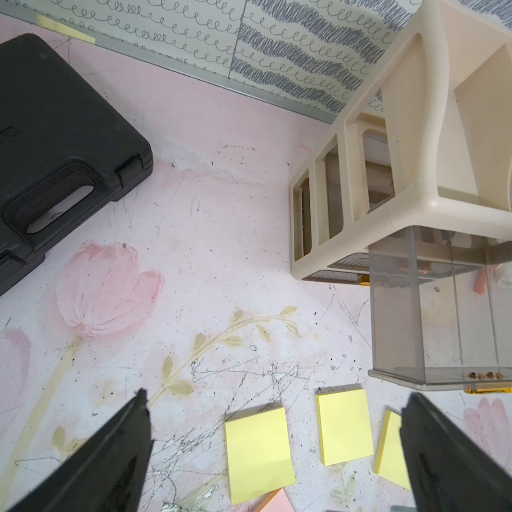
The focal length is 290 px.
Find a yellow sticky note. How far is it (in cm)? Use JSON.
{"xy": [258, 454], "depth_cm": 34.1}
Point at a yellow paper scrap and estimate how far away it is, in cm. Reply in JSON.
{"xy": [42, 20], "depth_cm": 41.0}
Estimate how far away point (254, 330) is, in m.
0.39
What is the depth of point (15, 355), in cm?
29.6
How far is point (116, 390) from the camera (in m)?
0.32
